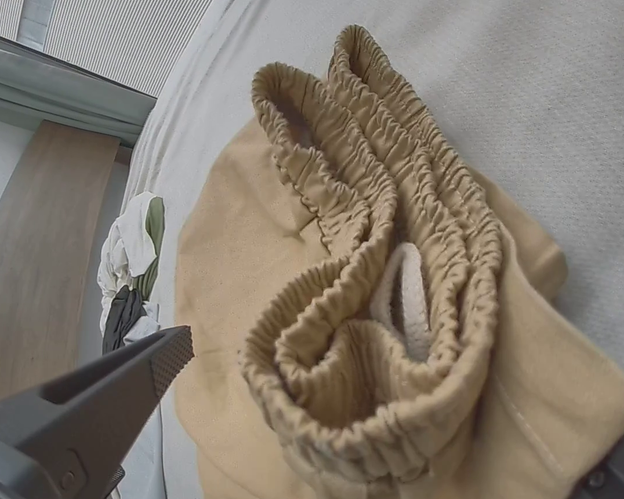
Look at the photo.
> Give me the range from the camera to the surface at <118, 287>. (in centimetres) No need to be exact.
I'd say 55 centimetres.
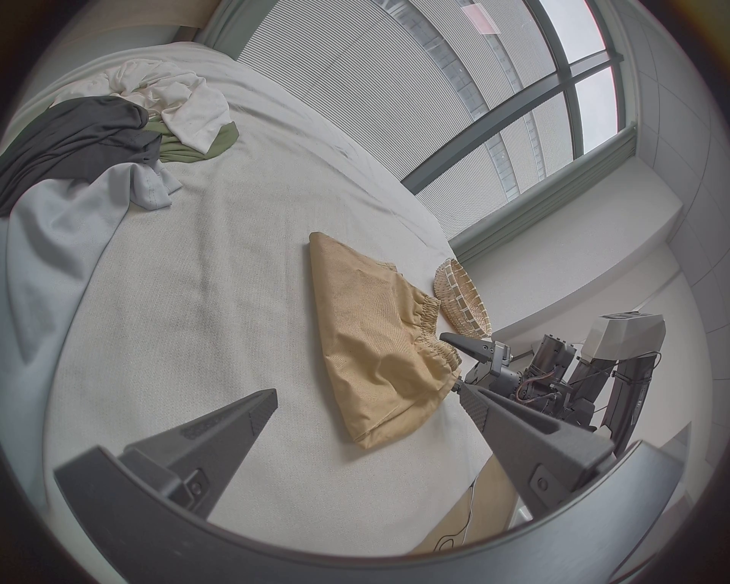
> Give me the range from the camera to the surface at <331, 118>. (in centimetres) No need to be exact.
I'd say 88 centimetres.
